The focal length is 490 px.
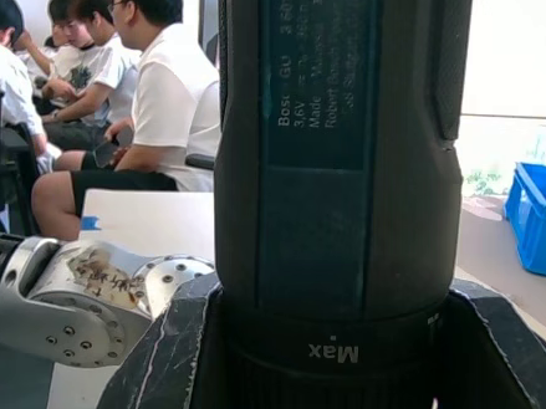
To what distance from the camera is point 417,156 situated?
6.5cm

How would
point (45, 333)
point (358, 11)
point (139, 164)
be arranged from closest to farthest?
point (358, 11), point (45, 333), point (139, 164)

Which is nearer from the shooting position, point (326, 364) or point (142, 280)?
point (326, 364)

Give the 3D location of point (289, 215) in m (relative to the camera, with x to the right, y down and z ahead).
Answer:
(0.002, 0.002, 0.067)

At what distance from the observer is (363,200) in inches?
2.55

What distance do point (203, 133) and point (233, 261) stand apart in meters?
1.38

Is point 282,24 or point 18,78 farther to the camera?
point 18,78

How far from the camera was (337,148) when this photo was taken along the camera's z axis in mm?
64

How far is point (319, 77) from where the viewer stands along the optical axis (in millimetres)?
63

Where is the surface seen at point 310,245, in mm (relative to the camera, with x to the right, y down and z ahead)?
(5, 6, 67)

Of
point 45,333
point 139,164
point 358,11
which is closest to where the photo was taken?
point 358,11

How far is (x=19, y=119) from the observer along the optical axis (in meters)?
1.56

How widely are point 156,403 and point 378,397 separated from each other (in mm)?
34

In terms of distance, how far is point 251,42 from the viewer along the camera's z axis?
0.215 ft

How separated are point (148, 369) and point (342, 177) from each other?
3.6cm

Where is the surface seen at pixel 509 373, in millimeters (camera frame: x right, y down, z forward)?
(30, 22, 60)

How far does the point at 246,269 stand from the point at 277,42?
3.2 centimetres

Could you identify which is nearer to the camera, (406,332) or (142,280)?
(406,332)

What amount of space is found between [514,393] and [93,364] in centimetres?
25.1

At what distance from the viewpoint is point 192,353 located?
0.07m

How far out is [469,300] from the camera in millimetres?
74

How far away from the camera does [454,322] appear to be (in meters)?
0.08
